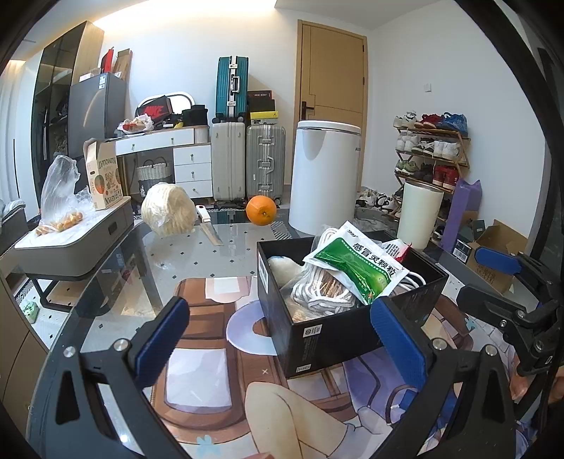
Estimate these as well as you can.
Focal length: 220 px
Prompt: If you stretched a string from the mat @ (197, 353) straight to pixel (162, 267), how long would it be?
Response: 17.7 cm

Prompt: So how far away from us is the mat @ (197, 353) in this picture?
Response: 17.2 cm

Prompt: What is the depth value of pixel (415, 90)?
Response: 143.5 cm

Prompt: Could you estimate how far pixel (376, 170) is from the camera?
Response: 230.0 cm

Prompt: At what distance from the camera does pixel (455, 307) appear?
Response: 22.4 cm

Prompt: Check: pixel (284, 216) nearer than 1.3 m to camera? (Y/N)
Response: Y

